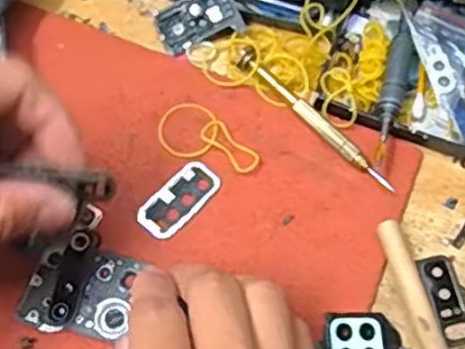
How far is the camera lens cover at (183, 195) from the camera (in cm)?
33.9
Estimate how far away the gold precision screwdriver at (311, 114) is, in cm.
35.6
